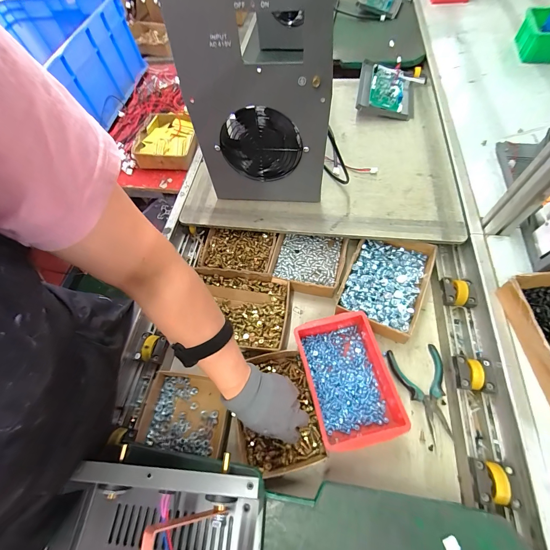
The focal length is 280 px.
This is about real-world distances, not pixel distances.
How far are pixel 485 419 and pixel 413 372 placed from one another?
116mm

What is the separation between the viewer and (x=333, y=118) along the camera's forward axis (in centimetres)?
76.1

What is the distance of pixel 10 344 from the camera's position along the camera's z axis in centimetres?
13.7

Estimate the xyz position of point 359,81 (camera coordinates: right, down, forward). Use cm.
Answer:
(24.7, -56.5, 80.6)

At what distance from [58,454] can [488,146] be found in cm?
94.2

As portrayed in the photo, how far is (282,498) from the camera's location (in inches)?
14.18

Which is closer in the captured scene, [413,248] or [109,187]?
[109,187]

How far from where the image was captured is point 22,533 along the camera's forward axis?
288 millimetres

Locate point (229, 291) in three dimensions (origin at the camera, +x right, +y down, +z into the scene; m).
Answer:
(-0.095, 0.035, 0.573)

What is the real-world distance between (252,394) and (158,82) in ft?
3.256

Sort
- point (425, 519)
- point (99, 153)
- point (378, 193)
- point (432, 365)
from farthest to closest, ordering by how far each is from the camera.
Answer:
point (378, 193) → point (432, 365) → point (425, 519) → point (99, 153)

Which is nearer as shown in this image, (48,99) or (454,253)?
(48,99)

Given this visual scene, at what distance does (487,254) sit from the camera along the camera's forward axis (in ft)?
1.688

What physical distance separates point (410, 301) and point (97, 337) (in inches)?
20.81

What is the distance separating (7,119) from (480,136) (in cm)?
95.3

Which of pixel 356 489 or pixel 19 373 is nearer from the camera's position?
pixel 19 373

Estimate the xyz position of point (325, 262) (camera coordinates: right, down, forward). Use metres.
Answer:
(0.113, -0.027, 0.613)

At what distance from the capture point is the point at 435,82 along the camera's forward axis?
78.2 centimetres

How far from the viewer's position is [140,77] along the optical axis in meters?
0.925

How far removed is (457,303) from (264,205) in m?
0.435

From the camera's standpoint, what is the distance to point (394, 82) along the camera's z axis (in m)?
0.780

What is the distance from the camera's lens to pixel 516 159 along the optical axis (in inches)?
23.75

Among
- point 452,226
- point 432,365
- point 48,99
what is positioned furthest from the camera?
point 452,226
